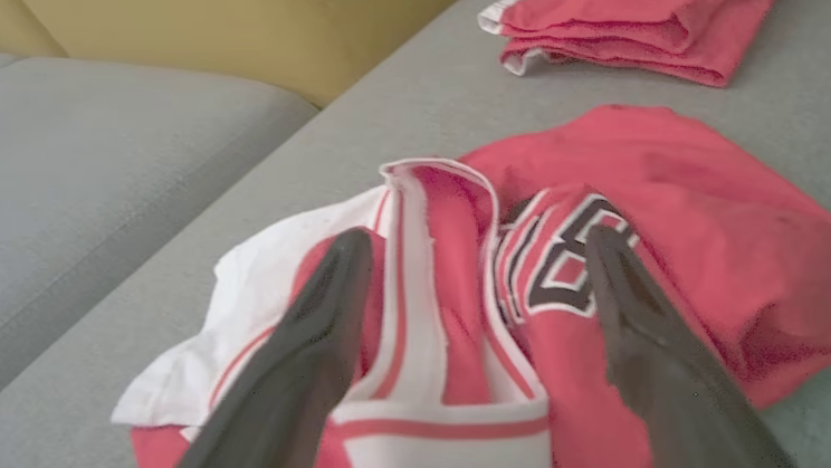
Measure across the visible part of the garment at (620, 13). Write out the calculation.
Real span ≈ 18.3 cm
Opposite edges: (478, 17), (768, 10)
Span in the image = √((768 - 478)² + (17 - 10)²) = 290 px
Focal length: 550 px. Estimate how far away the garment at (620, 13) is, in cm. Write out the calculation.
Distance = focal length × real span / span in the image = 550 × 18.3 / 290 = 34.7 cm
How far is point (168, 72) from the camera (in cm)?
82.4
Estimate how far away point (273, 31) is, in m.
0.654
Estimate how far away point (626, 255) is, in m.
0.097
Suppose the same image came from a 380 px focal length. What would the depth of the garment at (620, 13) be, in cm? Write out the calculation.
Distance = focal length × real span / span in the image = 380 × 18.3 / 290 = 24.0 cm
